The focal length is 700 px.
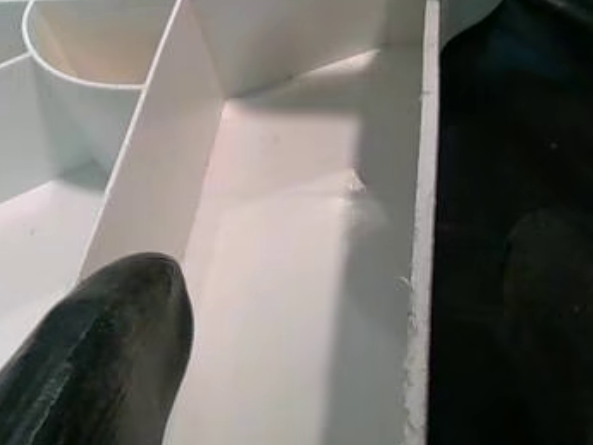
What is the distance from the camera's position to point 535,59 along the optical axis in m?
0.166

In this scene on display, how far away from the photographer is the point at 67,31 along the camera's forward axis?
163 mm

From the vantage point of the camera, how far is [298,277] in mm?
138

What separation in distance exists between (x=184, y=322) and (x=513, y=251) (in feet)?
0.162

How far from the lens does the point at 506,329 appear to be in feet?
0.368

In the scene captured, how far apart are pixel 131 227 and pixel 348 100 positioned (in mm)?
64

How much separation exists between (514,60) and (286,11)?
0.185 feet

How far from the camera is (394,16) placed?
165 millimetres

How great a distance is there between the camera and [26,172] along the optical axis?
16.6 centimetres

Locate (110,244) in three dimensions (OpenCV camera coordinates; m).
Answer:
(-0.032, 0.004, 0.119)

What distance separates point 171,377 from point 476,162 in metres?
0.090

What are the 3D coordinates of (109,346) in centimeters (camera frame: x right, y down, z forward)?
(-1.9, 1.3, 7.2)

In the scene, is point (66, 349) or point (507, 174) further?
point (507, 174)

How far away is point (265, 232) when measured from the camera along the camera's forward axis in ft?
0.484

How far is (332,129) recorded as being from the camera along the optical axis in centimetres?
16.1

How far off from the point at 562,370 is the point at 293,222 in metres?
0.071

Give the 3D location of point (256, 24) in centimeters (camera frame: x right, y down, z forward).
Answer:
(-0.9, -4.7, 16.5)

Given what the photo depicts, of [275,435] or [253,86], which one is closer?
[275,435]

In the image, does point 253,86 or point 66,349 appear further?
point 253,86

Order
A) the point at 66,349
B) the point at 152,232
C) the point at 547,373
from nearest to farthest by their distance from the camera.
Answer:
the point at 66,349, the point at 547,373, the point at 152,232

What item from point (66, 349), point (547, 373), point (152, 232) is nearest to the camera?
point (66, 349)

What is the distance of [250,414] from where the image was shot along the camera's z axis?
11.9 centimetres
